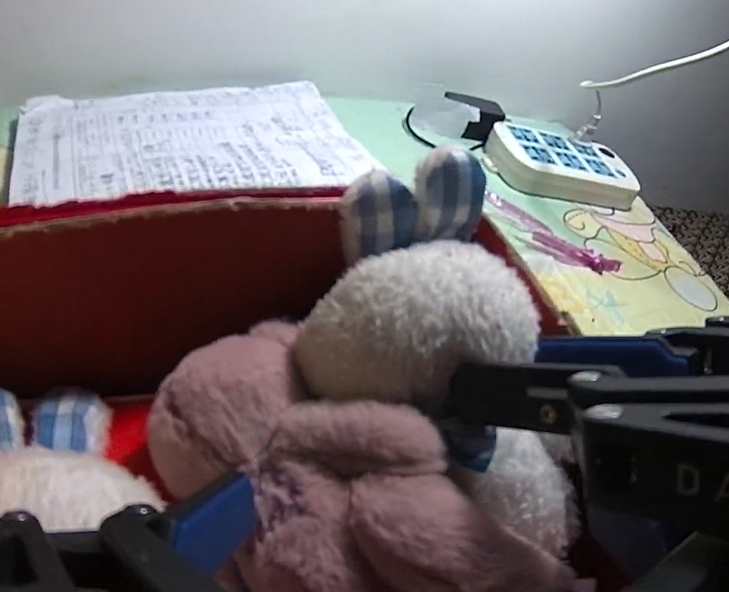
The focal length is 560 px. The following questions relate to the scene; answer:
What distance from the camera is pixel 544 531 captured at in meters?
0.16

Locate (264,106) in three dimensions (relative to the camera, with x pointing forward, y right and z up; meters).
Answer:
(0.506, -0.097, 0.179)

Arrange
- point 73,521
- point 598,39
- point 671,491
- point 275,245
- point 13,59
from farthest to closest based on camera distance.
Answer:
point 598,39 > point 13,59 > point 275,245 > point 73,521 > point 671,491

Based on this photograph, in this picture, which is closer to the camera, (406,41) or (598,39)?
(406,41)

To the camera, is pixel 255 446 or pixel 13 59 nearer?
pixel 255 446

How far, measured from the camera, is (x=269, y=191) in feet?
0.66

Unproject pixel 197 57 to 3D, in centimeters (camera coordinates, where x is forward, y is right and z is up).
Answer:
(49.7, -16.6, 23.3)

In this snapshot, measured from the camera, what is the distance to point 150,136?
0.42 metres

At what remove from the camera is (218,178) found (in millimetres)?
385

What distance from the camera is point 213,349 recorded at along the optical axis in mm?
177

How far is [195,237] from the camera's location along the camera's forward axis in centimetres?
18.9

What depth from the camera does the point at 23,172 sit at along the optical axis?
1.141 feet

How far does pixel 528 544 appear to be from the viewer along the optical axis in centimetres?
14.4

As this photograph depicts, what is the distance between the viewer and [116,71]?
47.3 centimetres

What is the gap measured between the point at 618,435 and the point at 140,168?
374 millimetres

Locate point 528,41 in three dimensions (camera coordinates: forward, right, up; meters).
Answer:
(0.615, 0.191, 0.313)

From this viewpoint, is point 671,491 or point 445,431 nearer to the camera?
point 671,491

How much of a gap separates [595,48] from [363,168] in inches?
16.85

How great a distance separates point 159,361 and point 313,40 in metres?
0.43

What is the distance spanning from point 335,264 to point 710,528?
172 mm

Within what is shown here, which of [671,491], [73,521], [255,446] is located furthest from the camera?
[255,446]

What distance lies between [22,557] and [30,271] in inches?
4.45

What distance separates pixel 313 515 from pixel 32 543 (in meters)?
0.08
